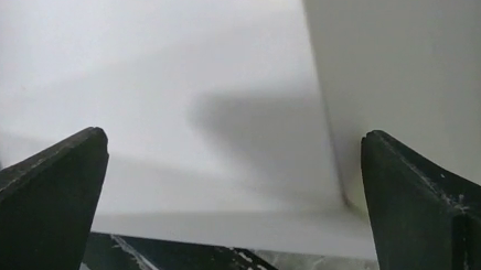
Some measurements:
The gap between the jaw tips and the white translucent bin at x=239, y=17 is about 38 millimeters.
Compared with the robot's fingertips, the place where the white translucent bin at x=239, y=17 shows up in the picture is higher.
